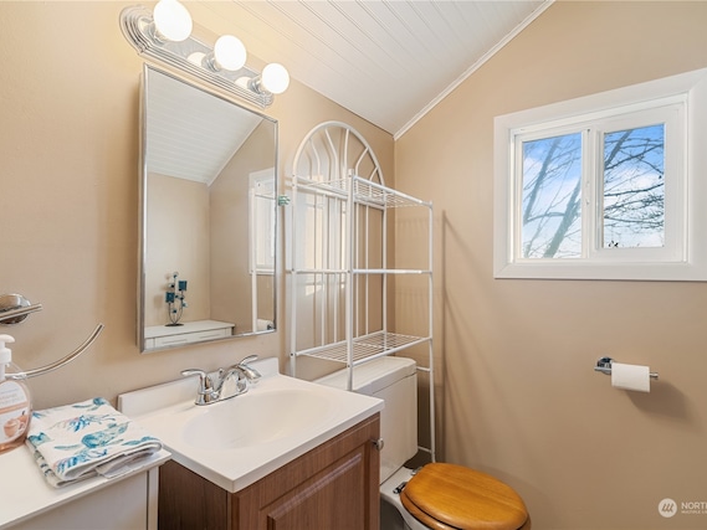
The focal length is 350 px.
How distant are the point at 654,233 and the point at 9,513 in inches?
82.0

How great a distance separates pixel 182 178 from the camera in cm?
110

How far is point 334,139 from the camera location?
1.70 meters

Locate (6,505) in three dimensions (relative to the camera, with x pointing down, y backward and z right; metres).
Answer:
(0.37, -0.54, -0.53)

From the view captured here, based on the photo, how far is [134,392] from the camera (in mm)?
970

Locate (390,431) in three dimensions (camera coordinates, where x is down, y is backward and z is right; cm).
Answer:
(75, -159, 17)

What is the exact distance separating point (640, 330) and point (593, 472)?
65 cm

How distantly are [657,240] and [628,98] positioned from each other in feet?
1.97

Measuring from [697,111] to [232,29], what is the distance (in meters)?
1.73

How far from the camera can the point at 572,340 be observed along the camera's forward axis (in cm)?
158

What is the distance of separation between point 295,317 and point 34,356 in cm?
81

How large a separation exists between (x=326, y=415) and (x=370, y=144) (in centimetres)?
144

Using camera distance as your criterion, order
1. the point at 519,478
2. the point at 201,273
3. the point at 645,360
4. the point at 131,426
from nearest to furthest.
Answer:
the point at 131,426, the point at 201,273, the point at 645,360, the point at 519,478

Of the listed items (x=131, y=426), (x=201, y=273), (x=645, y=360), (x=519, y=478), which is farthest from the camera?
(x=519, y=478)

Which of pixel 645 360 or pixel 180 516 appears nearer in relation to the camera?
pixel 180 516

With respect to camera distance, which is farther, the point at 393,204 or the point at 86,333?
the point at 393,204

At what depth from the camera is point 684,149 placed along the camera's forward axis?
142 centimetres

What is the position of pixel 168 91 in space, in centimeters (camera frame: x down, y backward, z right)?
(-51, -105, -55)

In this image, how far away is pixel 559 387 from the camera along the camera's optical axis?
1609 mm

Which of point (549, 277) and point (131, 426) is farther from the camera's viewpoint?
point (549, 277)

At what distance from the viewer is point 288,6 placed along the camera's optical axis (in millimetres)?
1225

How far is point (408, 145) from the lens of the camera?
207 centimetres

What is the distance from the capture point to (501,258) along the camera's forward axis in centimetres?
174
